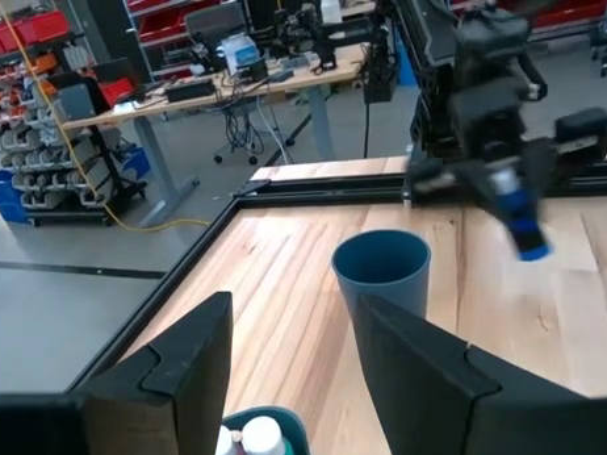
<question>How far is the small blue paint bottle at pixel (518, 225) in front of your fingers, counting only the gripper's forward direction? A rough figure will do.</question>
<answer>Something like 29 cm.</answer>
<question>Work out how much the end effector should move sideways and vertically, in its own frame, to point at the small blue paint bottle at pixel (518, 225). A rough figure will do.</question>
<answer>Shift 24 cm to the right and 7 cm down.</answer>
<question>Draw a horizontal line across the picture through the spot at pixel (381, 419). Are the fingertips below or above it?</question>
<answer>In the picture, the fingertips are above the spot at pixel (381, 419).</answer>
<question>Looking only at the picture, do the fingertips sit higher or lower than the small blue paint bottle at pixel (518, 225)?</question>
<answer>The fingertips are lower in the picture.</answer>
